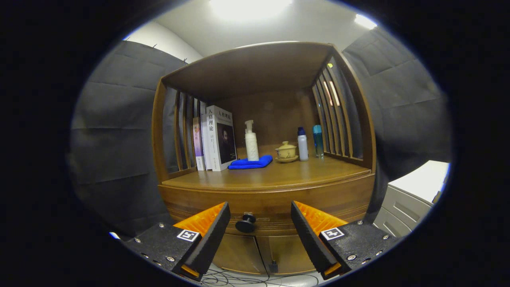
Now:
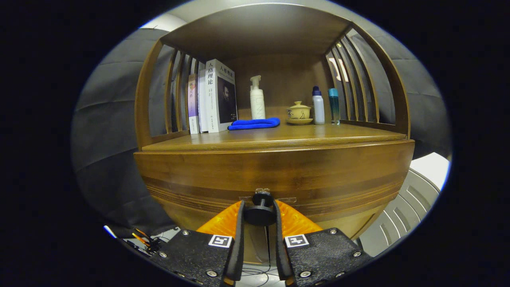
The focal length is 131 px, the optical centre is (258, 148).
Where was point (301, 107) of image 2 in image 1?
[287, 148]
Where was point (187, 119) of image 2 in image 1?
[194, 157]
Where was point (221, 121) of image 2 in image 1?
[222, 162]
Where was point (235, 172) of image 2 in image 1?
[231, 205]
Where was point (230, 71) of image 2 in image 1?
[227, 114]
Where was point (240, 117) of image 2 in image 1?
[238, 156]
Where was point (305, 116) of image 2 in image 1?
[291, 155]
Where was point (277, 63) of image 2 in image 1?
[268, 103]
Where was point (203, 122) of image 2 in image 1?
[208, 163]
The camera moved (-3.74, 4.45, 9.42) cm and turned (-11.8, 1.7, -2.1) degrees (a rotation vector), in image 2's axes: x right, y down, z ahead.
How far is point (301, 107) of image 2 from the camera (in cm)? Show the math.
Same point in image 1: (287, 148)
Lens distortion: too large to triangulate
Depth by eye ~ 35.4 cm
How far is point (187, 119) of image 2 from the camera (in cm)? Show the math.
Same point in image 1: (194, 157)
Lens distortion: too large to triangulate
Depth by eye ~ 37.5 cm
